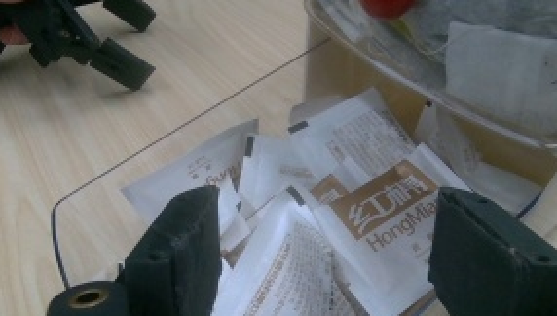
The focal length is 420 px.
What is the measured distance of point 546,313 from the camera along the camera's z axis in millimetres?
67

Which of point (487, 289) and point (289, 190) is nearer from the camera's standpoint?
point (487, 289)

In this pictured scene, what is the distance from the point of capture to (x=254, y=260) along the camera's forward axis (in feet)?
0.499

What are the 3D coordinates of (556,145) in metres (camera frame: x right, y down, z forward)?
(0.082, -0.004, 0.122)

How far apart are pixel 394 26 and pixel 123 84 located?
9.09 inches

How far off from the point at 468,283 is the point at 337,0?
0.120 m

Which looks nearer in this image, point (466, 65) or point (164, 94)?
point (466, 65)

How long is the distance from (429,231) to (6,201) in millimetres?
230

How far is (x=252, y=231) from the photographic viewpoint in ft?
0.558

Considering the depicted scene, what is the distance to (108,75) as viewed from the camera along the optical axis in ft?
1.015

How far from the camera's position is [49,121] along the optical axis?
297 mm

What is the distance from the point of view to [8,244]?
8.77 inches

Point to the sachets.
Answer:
(334, 246)

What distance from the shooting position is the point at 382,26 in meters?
0.146

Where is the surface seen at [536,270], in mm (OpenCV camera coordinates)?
(41, 18, 65)

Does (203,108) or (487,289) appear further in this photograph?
(203,108)

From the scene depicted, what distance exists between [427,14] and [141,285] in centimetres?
11.1

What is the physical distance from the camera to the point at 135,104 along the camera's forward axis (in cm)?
31.3
